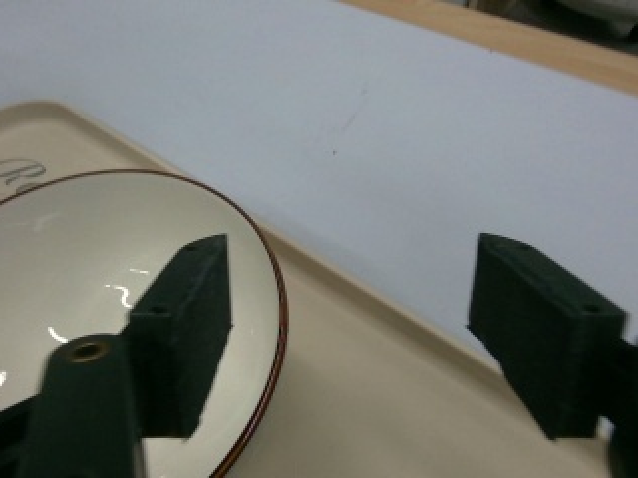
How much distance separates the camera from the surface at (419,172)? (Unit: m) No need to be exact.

0.24 metres

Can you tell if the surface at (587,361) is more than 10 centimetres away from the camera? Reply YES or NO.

NO

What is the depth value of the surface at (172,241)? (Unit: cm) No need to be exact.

14 centimetres

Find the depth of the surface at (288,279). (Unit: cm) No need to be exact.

19 centimetres

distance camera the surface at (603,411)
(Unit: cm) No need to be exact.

7 centimetres

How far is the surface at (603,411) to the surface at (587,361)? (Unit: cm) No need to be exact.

1 centimetre

